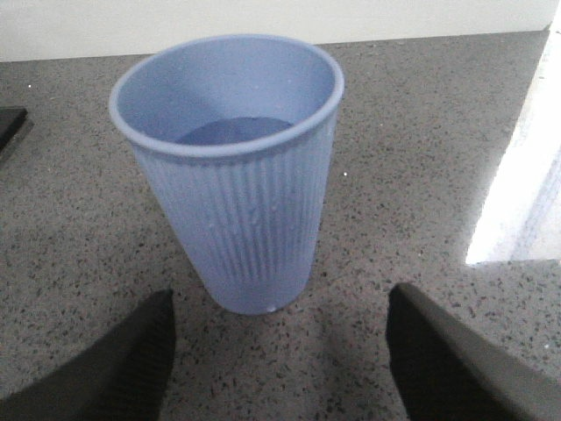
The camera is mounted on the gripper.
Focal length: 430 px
1. Please estimate the real-world length of the light blue ribbed cup near (240,199), taking its longest visible dimension. Answer in centimeters.
10.3
2. How wide must the gripper open to fit around the light blue ribbed cup near (240,199) (centimeters)?
7.3
3. How far does the camera sit from the light blue ribbed cup near (240,199) (centimeters)?
14.2
